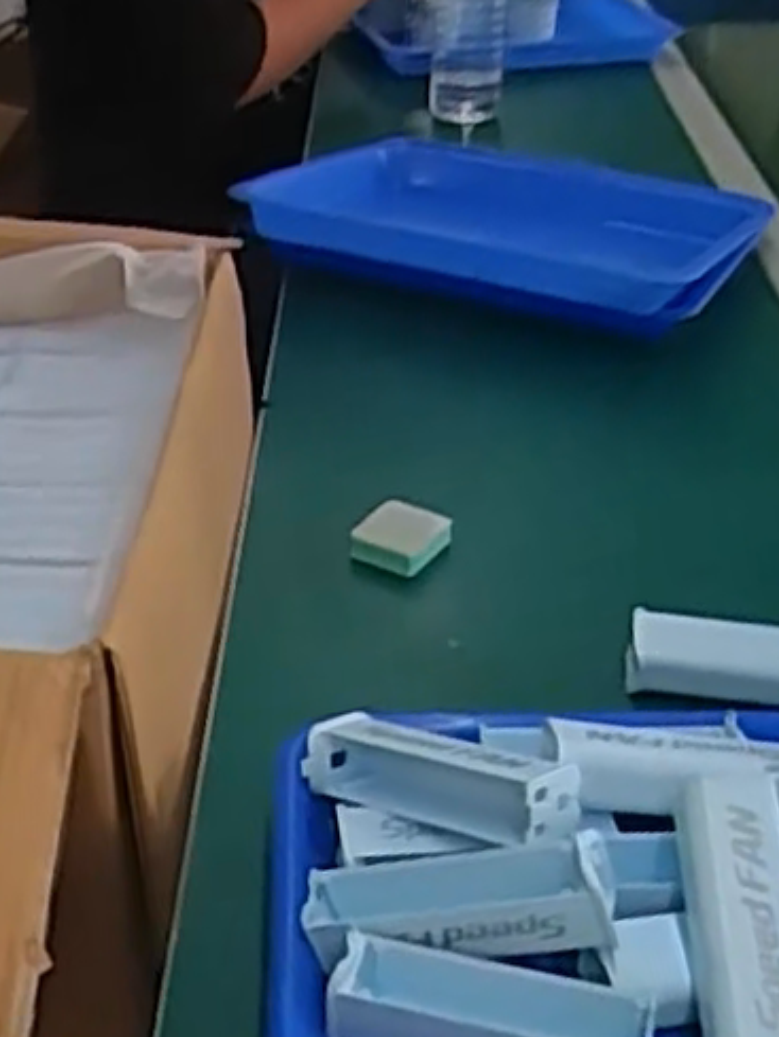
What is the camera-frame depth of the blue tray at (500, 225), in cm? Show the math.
Edge pixels: (233, 187), (728, 280)
Actual size across the view ≈ 37.9 cm
Size in pixels = √((728 - 233)² + (280 - 187)²) = 504 px
Focal length ≈ 1380 px
Depth = focal length × actual size / size in pixels = 1380 × 37.9 / 504 = 103.8 cm
